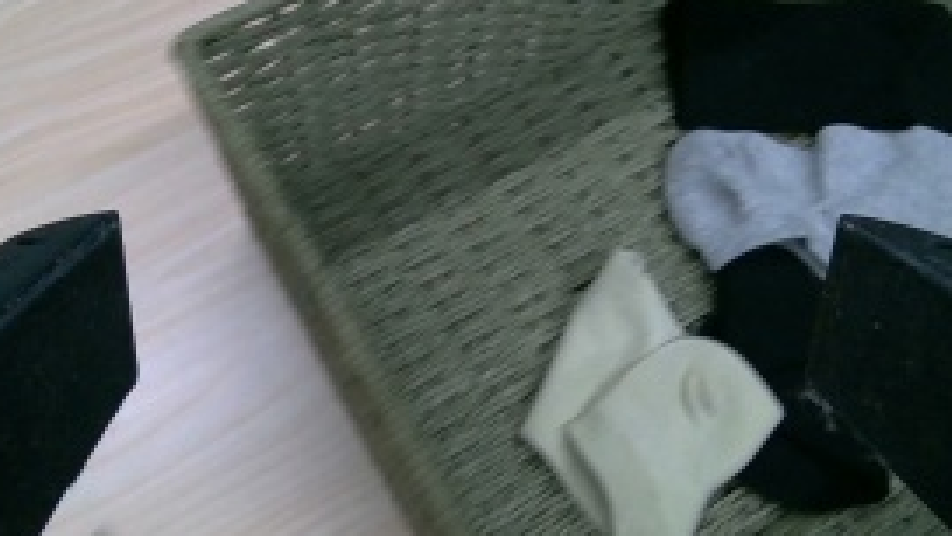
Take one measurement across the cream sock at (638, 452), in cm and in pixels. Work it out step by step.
Physical span ≈ 5.3 cm
Endpoints: (581, 416), (707, 497)
Apparent span = √((707 - 581)² + (497 - 416)²) = 150 px
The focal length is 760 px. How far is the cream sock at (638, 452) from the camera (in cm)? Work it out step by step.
Distance from the camera = focal length · physical span / apparent span = 760 · 5.3 / 150 = 26.9 cm
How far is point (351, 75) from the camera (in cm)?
27.7
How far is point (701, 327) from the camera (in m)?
0.308
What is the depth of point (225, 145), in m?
0.213
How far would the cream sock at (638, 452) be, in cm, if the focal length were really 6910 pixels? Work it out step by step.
Distance from the camera = focal length · physical span / apparent span = 6910 · 5.3 / 150 = 244.2 cm
